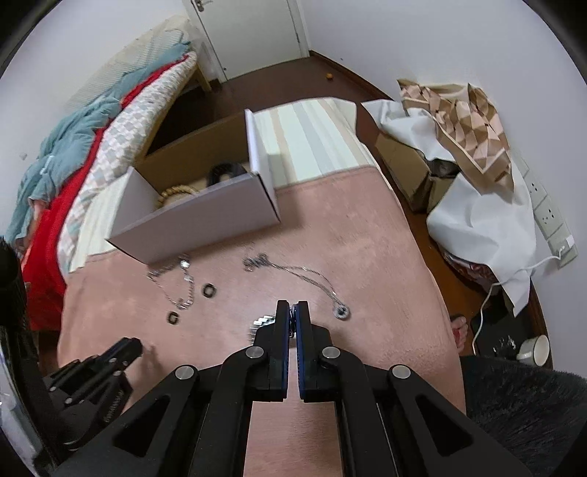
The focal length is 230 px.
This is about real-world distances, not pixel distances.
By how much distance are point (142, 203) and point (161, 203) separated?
0.033 meters

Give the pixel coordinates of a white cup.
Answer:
(534, 350)

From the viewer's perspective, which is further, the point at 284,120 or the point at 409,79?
the point at 409,79

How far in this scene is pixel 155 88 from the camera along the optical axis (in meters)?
0.760

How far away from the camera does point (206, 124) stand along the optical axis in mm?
1303

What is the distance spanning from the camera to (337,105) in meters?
0.338

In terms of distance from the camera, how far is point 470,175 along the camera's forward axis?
43.9cm

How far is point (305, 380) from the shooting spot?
0.208 ft

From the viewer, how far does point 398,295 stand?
6.71 inches

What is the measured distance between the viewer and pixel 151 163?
0.803ft

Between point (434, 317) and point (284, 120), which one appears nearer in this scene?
point (434, 317)

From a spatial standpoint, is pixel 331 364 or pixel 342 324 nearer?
pixel 331 364

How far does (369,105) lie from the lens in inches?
28.69

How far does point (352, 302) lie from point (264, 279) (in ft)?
0.263

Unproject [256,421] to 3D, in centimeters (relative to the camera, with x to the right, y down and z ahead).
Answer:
(-2.9, 14.1, 14.5)

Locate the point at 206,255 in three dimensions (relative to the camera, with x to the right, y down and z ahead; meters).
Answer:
(-0.090, 0.007, 0.229)

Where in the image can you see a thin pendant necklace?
[305,275]

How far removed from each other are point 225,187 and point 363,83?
145.5 cm

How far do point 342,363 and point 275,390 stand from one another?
0.023 metres
